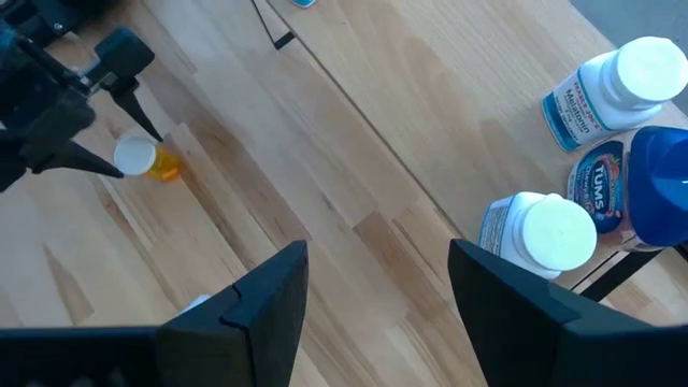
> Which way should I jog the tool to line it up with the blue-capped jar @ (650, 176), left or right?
right
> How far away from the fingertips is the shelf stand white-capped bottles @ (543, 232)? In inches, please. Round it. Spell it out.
five inches
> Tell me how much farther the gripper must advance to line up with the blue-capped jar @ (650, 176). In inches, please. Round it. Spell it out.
three inches
